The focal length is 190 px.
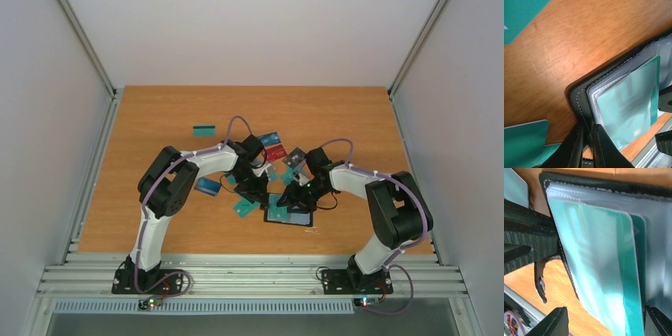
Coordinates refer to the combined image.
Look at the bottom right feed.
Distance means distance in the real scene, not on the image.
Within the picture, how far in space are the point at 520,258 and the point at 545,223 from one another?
25mm

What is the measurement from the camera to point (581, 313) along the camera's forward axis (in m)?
0.188

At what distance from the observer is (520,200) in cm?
13.8

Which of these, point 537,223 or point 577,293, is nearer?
point 537,223

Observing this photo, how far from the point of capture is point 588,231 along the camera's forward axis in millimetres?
89

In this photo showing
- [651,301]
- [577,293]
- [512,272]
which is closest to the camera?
[651,301]

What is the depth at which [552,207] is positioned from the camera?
0.101 metres

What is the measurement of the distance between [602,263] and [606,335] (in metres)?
0.109

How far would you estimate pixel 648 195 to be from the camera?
6.8cm

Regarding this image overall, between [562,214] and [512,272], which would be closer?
[562,214]

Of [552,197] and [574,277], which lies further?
[574,277]

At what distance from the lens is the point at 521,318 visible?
42.3 centimetres

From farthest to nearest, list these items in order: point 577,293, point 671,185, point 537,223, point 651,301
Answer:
point 577,293, point 537,223, point 651,301, point 671,185

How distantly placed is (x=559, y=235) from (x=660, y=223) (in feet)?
0.205

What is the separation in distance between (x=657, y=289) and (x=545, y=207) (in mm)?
84

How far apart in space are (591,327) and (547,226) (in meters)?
0.119

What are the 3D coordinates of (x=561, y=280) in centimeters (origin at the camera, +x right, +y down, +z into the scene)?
(-2.4, 2.6, 17.7)

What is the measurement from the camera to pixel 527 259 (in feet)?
0.386

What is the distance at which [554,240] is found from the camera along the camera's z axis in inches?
4.52

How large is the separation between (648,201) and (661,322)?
4.7cm

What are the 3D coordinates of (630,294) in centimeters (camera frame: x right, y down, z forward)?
(2.1, 2.0, 9.1)

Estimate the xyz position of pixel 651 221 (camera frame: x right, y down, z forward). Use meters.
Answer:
(0.022, -0.011, 0.065)

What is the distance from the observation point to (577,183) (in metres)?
0.088
